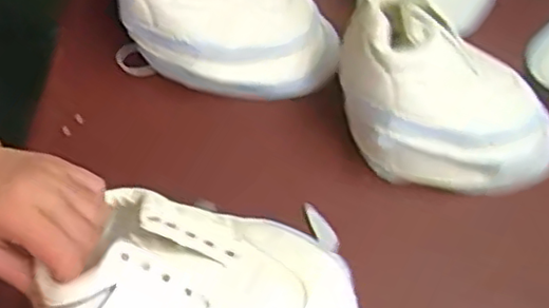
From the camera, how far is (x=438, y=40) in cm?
60.1

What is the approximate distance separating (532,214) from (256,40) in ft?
1.040

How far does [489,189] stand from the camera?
2.134ft

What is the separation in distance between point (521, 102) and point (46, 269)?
456 millimetres

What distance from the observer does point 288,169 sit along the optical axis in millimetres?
695

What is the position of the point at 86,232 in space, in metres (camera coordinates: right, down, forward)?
(-0.121, 0.051, 0.439)

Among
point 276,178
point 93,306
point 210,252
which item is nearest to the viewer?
point 93,306

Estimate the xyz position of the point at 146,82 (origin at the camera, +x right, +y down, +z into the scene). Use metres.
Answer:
(-0.137, -0.076, 0.724)

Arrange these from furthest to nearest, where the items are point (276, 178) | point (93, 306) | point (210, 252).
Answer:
1. point (276, 178)
2. point (210, 252)
3. point (93, 306)

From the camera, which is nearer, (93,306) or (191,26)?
(93,306)

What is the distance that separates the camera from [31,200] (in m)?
0.430

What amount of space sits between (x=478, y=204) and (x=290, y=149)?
0.632 ft

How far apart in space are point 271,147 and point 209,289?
27.4 cm

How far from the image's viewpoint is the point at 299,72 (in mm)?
683

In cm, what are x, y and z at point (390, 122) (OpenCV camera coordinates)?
(10.5, -2.8, 61.4)

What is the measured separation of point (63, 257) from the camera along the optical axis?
0.431 meters

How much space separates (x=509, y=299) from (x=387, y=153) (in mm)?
170

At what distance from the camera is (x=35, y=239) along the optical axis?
0.428m

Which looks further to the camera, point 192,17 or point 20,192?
point 192,17

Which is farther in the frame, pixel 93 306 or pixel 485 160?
pixel 485 160

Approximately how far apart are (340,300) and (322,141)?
0.254 metres

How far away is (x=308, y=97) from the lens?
688 millimetres

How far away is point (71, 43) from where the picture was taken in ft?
2.373
